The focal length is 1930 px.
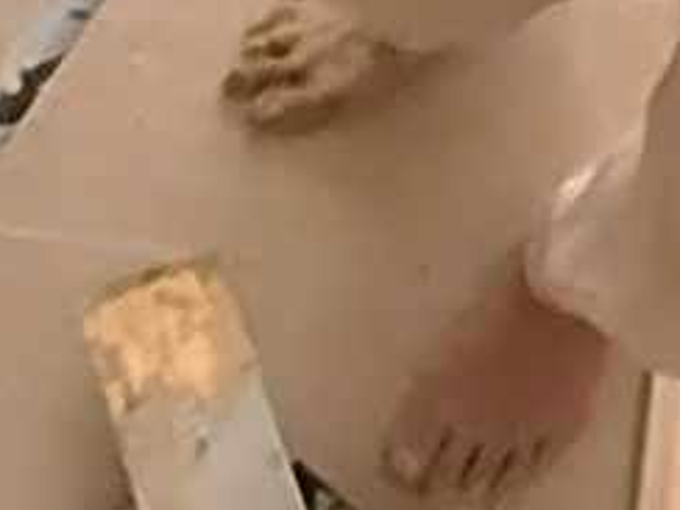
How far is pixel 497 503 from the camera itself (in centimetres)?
116.1

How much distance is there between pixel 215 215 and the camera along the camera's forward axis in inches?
46.87

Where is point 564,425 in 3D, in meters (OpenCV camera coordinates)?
(0.135, 0.103, 1.171)

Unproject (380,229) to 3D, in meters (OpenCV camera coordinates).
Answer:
(0.025, -0.015, 1.195)

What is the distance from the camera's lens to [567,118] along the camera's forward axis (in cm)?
121.3

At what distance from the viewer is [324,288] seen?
118.8cm

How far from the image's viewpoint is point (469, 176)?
1206 mm

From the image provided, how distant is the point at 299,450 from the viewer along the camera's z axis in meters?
1.155

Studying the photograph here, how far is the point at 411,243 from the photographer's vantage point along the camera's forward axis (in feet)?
3.925

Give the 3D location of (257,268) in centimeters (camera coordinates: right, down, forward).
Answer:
(-5.1, 0.9, 118.8)

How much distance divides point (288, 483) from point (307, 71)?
0.833 ft

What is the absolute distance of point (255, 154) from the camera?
1.194 metres

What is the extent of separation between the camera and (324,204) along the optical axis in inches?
47.23
